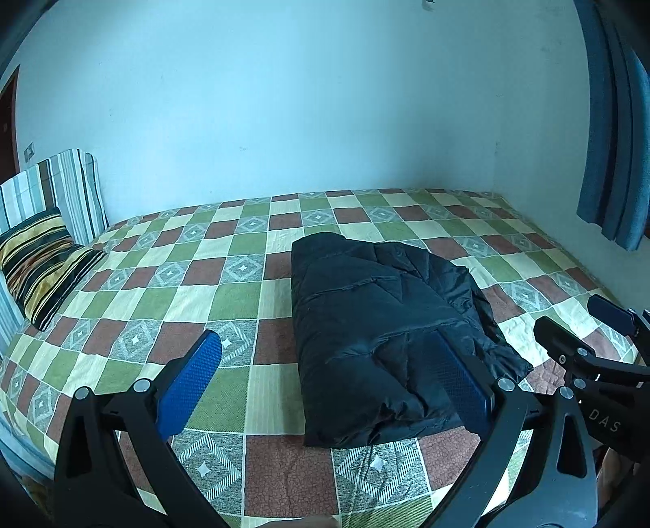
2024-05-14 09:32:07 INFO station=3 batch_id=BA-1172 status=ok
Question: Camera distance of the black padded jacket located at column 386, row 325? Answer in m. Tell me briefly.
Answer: Around 0.265 m.

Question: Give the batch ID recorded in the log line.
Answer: BA-1172

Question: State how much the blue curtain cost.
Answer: The photo can't tell me its price.

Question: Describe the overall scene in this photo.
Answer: A bed with a patchwork-style checked cover stands against pale blue walls, with a folded dark quilted item lying on it. Pillows are at the left, a blue curtain hangs at the right, and black gripper arms with blue pads reach in from the bottom.

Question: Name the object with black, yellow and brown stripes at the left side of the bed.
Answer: A pillow or cushion

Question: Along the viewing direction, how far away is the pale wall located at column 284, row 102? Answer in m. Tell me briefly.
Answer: The depth is 0.762 m.

